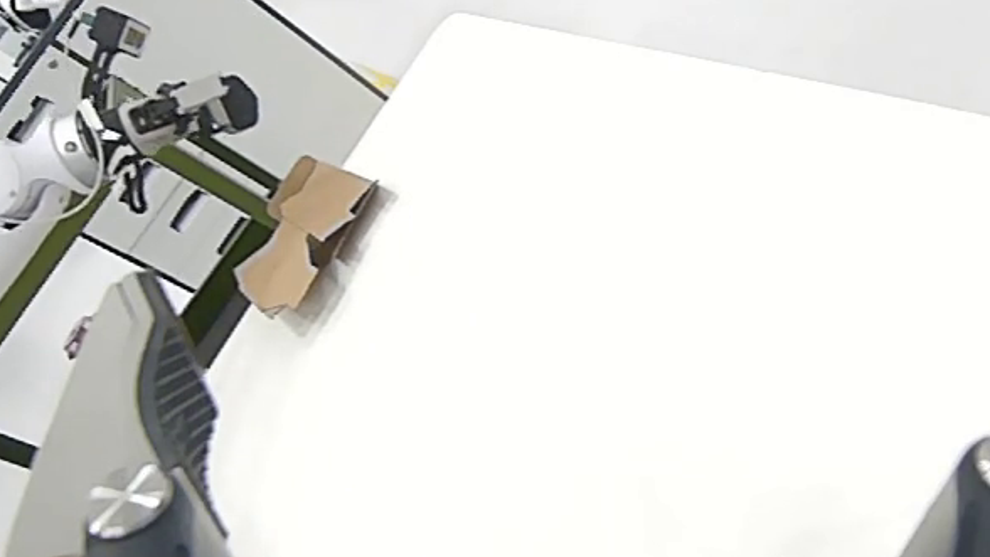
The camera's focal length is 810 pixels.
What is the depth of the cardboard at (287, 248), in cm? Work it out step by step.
Physical size ≈ 14.4 cm
Opposite edges: (253, 303), (338, 169)
Size in pixels = √((338 - 253)² + (303 - 169)²) = 159 px
Distance = focal length · physical size / size in pixels = 810 · 14.4 / 159 = 73.4 cm
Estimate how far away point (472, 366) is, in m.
0.514
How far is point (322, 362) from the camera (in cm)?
65.7
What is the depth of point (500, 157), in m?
0.625
